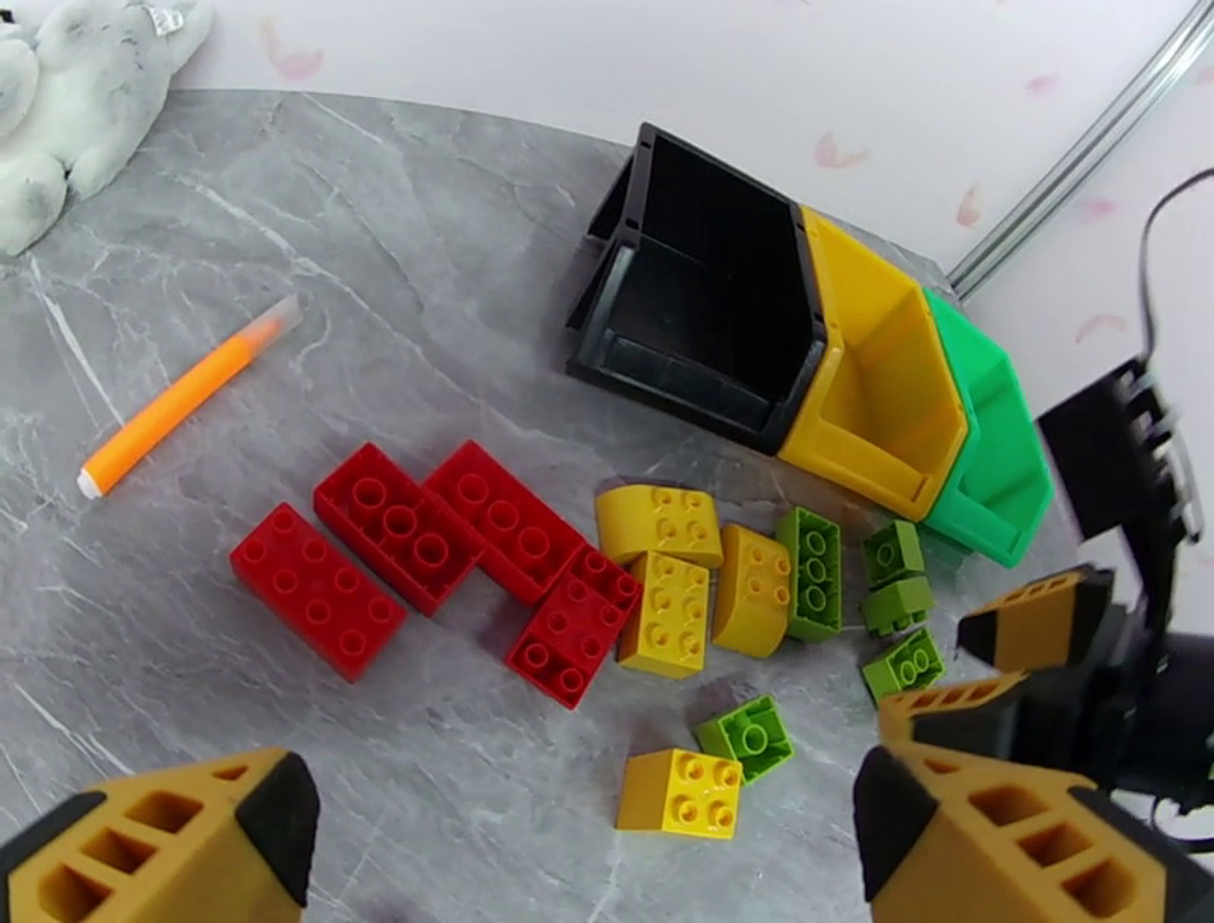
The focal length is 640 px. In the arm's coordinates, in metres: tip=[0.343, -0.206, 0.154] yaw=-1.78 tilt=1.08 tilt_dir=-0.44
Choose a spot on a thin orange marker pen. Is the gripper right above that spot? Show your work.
Thin orange marker pen: at (181, 398)
Where the gripper would land: (430, 802)
Error right in the image ≈ -0.129 m
Error up in the image ≈ 0.139 m
Image right, in the arm's axes = (cos(yaw), sin(yaw)) = (cos(-1.78), sin(-1.78)) = (-0.208, -0.978)
Image up, in the arm's axes = (-sin(yaw), cos(yaw)) = (0.978, -0.208)
Move = error right * image right + error up * image up = -0.129 * (-0.208, -0.978) + 0.139 * (0.978, -0.208) = (0.163, 0.097) m
Target = tip + move = (0.343, -0.206) + (0.163, 0.097) = (0.506, -0.109) m
Distance to move = sqrt(0.163^2 + 0.097^2) = 0.190 m
Lined up (within 0.02 m)? 0.190 >= 0.02, so no
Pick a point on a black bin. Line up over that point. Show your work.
Black bin: at (713, 289)
Where the gripper would land: (430, 802)
Error right in the image ≈ 0.152 m
Error up in the image ≈ 0.323 m
Image right, in the arm's axes = (cos(yaw), sin(yaw)) = (cos(-1.78), sin(-1.78)) = (-0.208, -0.978)
Image up, in the arm's axes = (-sin(yaw), cos(yaw)) = (0.978, -0.208)
Move = error right * image right + error up * image up = 0.152 * (-0.208, -0.978) + 0.323 * (0.978, -0.208) = (0.284, -0.216) m
Target = tip + move = (0.343, -0.206) + (0.284, -0.216) = (0.627, -0.422) m
Distance to move = sqrt(0.284^2 + (-0.216)^2) = 0.357 m
Already lined up (within 0.02 m)? 0.357 >= 0.02, so no
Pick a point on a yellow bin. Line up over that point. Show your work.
Yellow bin: at (880, 381)
Where the gripper would land: (430, 802)
Error right in the image ≈ 0.281 m
Error up in the image ≈ 0.273 m
Image right, in the arm's axes = (cos(yaw), sin(yaw)) = (cos(-1.78), sin(-1.78)) = (-0.208, -0.978)
Image up, in the arm's axes = (-sin(yaw), cos(yaw)) = (0.978, -0.208)
Move = error right * image right + error up * image up = 0.281 * (-0.208, -0.978) + 0.273 * (0.978, -0.208) = (0.209, -0.332) m
Target = tip + move = (0.343, -0.206) + (0.209, -0.332) = (0.552, -0.538) m
Distance to move = sqrt(0.209^2 + (-0.332)^2) = 0.392 m
Already lined up (within 0.02 m)? 0.392 >= 0.02, so no
